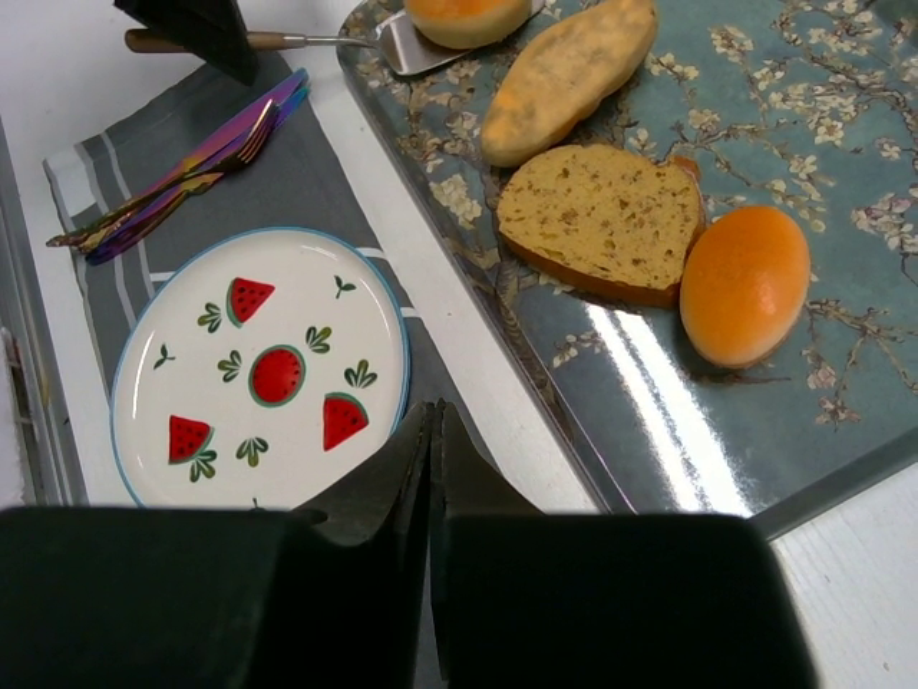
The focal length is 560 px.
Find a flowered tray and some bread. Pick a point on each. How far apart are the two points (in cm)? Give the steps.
Flowered tray: pixel (789, 96), depth ≈ 33.5 cm
Bread: pixel (607, 221), depth ≈ 31.4 cm
Gap across the image ≈ 14.2 cm
Depth gap = 33.5 - 31.4 = 2.1 cm
Distance = √(gap across the image² + depth gap²) = √(14.2² + 2.1²) = 14.4 cm
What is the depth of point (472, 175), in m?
0.37
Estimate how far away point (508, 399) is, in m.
0.33
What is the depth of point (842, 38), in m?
0.34
